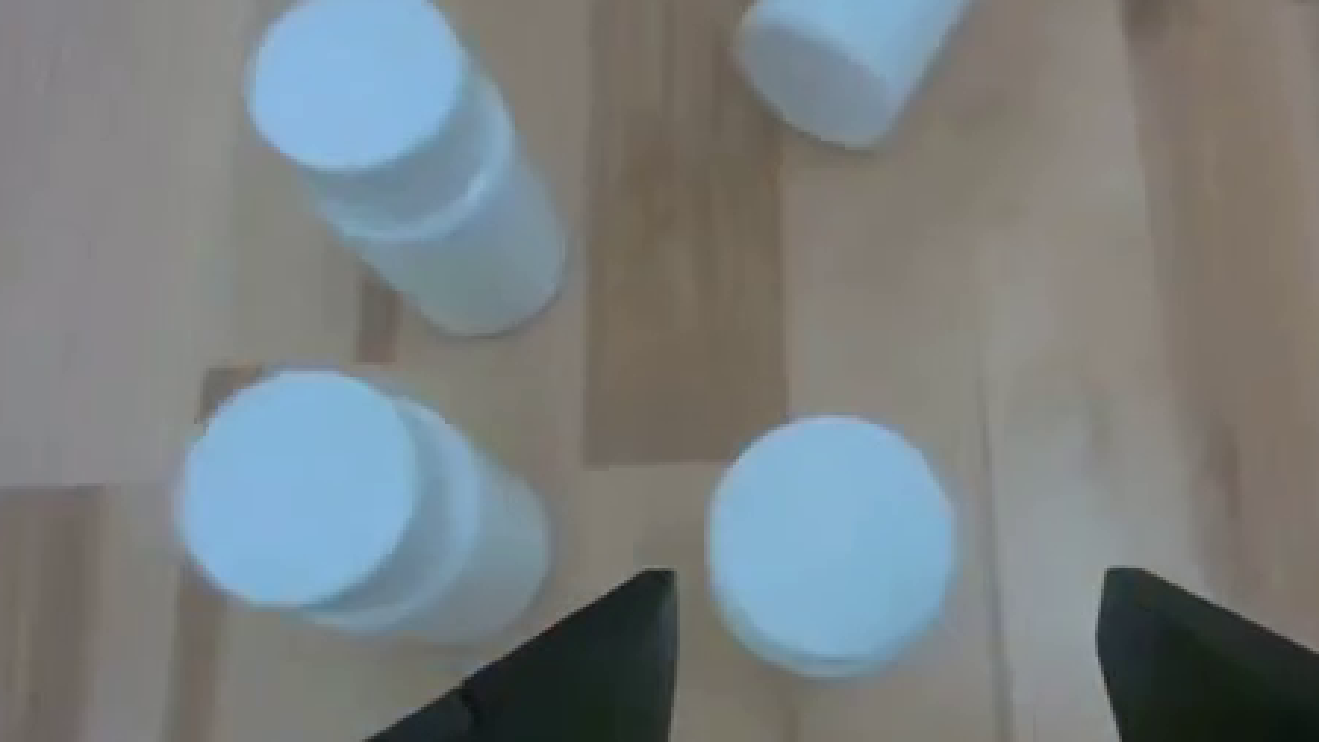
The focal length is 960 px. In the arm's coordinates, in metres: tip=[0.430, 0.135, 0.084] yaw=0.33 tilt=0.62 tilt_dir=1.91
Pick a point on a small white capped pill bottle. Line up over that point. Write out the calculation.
Small white capped pill bottle: pixel (828, 537)
Where the gripper would land: (876, 623)
Gap right in the picture ≈ -0.007 m
Gap up in the picture ≈ 0.012 m
Picture right, in the arm's axes = (cos(yaw), sin(yaw)) = (cos(0.33), sin(0.33)) = (0.946, 0.324)
Picture up, in the arm's axes = (-sin(yaw), cos(yaw)) = (-0.324, 0.946)
Move = gap right × picture right + gap up × picture up = -0.007 × (0.946, 0.324) + 0.012 × (-0.324, 0.946) = (-0.011, 0.009) m
New position = tip + move = (0.430, 0.135) + (-0.011, 0.009) = (0.419, 0.144) m
Length of the move = √((-0.011)² + 0.009²) = 0.014 m
Already lined up (within 0.02 m)? 0.014 < 0.02, so yes
